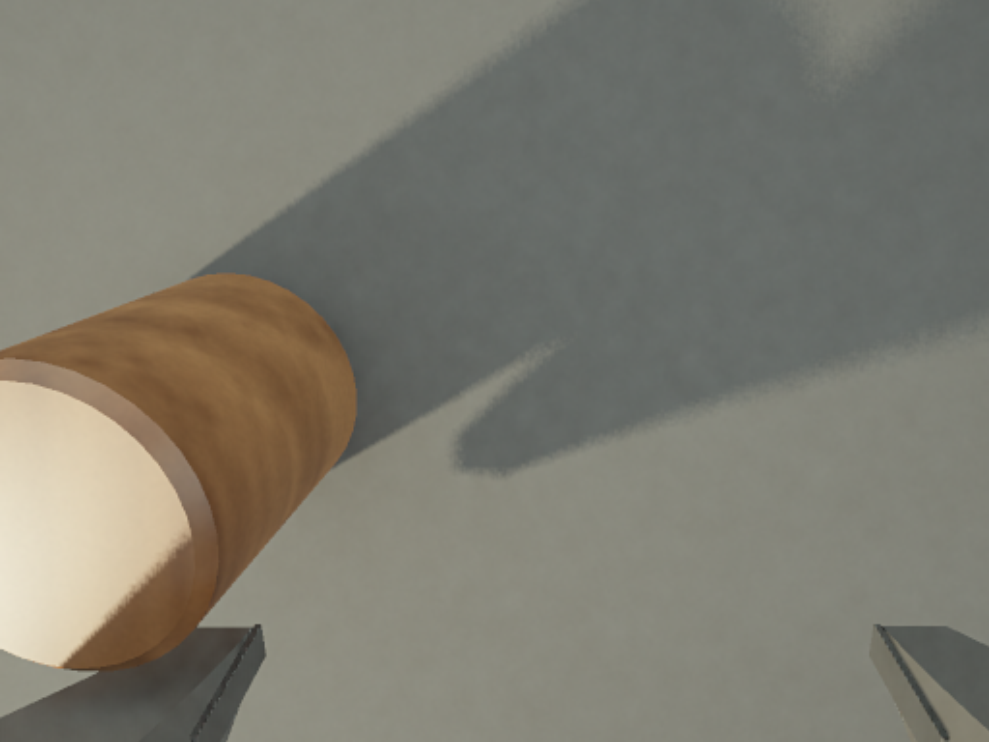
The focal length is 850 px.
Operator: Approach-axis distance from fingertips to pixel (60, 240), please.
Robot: about 0.02 m
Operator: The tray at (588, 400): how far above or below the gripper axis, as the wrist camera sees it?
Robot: 0.02 m up
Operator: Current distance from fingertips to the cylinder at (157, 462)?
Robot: about 0.05 m
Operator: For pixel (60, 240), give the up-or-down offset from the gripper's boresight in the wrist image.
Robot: 0.04 m up
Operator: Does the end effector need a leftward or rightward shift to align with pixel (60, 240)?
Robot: left
